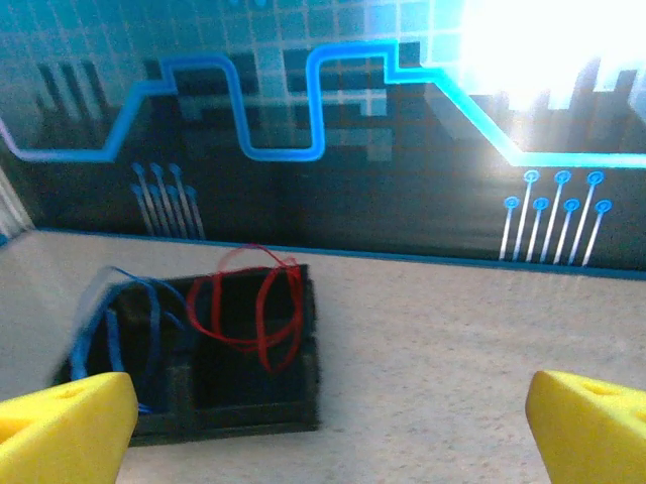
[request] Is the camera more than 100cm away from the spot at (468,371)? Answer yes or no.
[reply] No.
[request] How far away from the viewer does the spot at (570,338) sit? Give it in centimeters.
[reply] 44cm.
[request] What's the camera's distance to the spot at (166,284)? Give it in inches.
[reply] 18in.
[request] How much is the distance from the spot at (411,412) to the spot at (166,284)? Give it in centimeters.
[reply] 31cm.
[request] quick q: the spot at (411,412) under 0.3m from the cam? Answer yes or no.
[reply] No.
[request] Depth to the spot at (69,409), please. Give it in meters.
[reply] 0.07m.
